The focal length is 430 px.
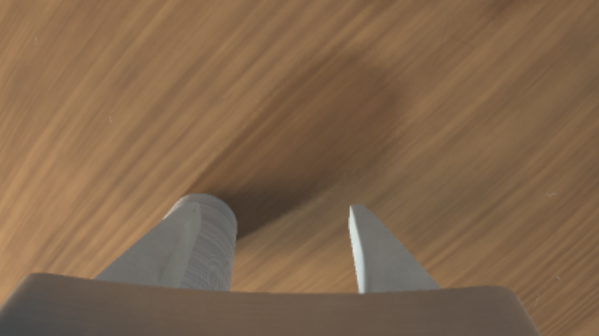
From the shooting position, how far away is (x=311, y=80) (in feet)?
0.805

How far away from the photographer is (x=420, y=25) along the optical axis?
0.757ft

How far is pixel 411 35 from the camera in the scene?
0.233 meters

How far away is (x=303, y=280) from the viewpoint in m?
0.303

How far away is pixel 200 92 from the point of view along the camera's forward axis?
0.817ft

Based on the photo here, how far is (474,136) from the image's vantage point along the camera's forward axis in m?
0.257

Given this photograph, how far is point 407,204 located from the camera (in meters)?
0.277
